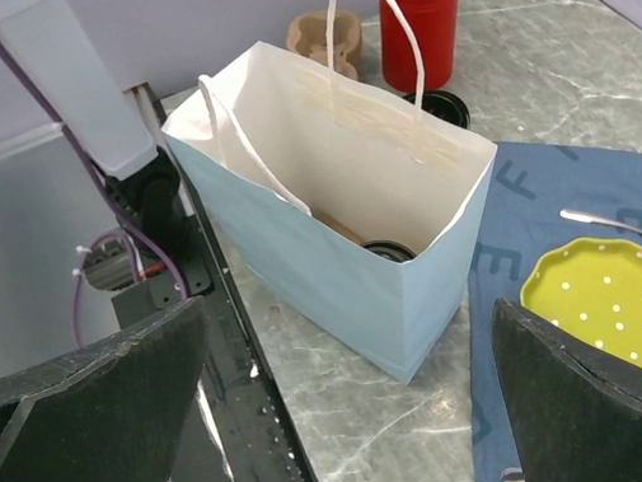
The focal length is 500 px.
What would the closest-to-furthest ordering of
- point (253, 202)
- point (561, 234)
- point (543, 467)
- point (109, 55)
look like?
1. point (543, 467)
2. point (253, 202)
3. point (561, 234)
4. point (109, 55)

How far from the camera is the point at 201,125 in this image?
0.400 m

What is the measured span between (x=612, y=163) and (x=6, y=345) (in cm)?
76.7

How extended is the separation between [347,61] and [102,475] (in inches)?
26.58

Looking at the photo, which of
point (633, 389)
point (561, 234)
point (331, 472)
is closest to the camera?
point (633, 389)

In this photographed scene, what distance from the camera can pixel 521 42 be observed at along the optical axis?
0.754 meters

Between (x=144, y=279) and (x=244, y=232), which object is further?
(x=144, y=279)

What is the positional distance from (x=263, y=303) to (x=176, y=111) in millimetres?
268

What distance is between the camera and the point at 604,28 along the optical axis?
74.6 centimetres

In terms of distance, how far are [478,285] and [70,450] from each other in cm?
51.6

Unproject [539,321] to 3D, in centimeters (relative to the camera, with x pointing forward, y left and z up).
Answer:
(11.7, -5.3, -2.0)

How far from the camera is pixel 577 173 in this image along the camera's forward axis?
1.983 ft

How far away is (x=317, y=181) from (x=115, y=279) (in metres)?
0.285

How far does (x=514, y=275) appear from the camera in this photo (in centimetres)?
55.1

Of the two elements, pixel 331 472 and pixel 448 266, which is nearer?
pixel 448 266

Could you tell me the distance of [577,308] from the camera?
1.692 feet

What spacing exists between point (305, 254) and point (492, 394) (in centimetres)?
26.3

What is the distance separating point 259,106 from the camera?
16.89 inches

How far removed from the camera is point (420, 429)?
488 mm

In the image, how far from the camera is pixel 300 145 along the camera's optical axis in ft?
1.597

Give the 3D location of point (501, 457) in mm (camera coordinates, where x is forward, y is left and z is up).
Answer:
(460, -173, -207)

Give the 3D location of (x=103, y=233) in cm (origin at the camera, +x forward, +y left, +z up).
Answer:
(67.0, 28.0, 1.0)

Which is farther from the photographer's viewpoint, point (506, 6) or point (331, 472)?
point (506, 6)
